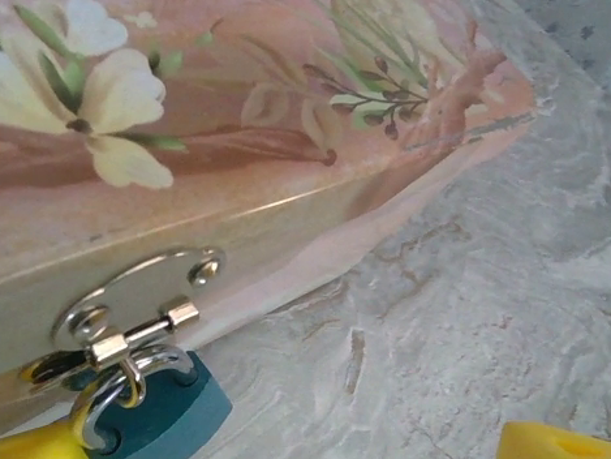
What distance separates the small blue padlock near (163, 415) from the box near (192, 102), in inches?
Around 2.0 inches, point to point.
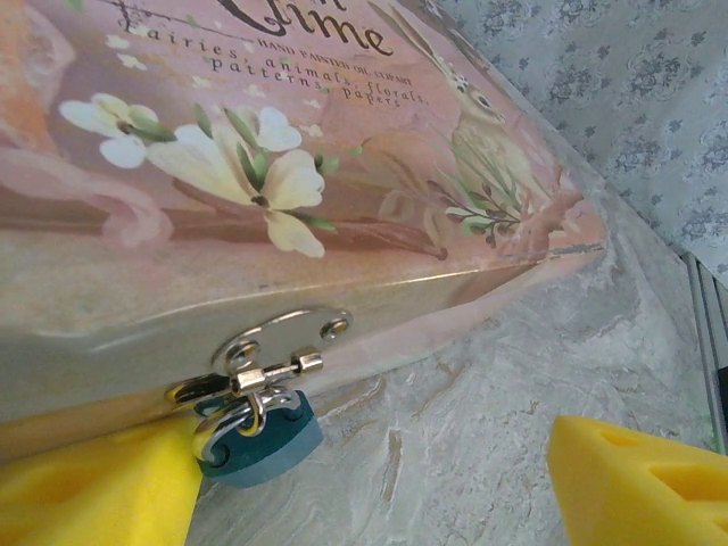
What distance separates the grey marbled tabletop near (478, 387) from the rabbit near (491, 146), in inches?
Around 4.5 inches, point to point.
